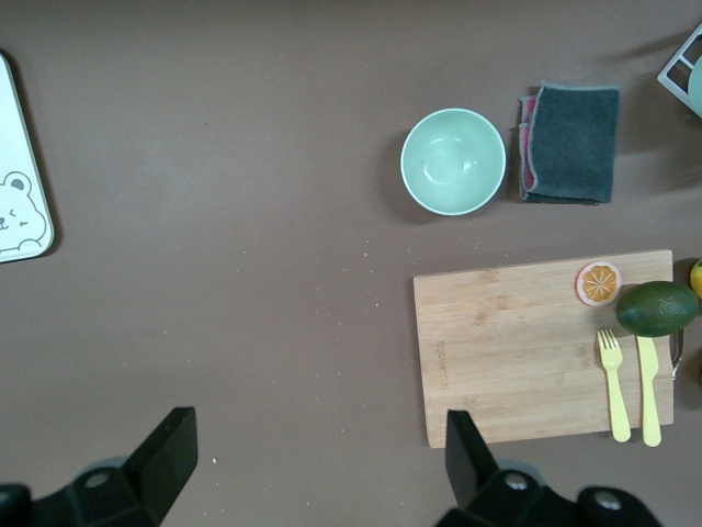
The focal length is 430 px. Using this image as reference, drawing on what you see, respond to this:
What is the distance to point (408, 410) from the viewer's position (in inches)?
22.99

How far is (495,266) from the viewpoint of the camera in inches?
21.82

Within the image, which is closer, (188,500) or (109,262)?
(109,262)

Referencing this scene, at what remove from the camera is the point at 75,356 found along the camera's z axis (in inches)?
22.96

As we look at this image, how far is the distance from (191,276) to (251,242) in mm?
94

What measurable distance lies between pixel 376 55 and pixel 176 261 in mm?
369

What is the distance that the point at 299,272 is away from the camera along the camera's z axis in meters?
0.56

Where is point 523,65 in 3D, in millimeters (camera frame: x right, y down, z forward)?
(210, -247, 520)

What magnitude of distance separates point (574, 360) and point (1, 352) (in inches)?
30.69

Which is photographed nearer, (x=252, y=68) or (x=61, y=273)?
(x=252, y=68)

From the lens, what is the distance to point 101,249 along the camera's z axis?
22.13 inches

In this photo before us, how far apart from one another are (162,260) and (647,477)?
2.401ft

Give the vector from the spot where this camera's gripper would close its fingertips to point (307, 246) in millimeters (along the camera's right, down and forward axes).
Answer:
(-49, -84, 393)

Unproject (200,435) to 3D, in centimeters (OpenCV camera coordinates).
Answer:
(-21.7, 24.0, 59.6)

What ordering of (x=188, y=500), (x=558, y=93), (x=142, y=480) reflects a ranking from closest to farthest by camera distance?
(x=142, y=480) → (x=558, y=93) → (x=188, y=500)

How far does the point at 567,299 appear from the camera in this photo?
542 mm

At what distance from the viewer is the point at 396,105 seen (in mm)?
530

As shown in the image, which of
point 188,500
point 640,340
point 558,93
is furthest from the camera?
point 188,500

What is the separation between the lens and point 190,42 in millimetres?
524

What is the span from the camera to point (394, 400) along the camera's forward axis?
0.58 metres

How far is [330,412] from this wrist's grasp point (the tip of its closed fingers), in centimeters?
44.8

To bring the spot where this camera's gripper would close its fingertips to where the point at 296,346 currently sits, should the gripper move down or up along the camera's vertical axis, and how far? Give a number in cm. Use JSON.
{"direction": "down", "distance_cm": 5.0}

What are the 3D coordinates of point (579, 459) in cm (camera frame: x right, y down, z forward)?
(31.6, 27.1, 58.7)

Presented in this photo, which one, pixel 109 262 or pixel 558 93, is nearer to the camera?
pixel 558 93

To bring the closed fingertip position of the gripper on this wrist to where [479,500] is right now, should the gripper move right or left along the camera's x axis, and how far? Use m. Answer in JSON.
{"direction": "right", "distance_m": 0.041}

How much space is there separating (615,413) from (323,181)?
493 millimetres

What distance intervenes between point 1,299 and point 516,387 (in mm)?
706
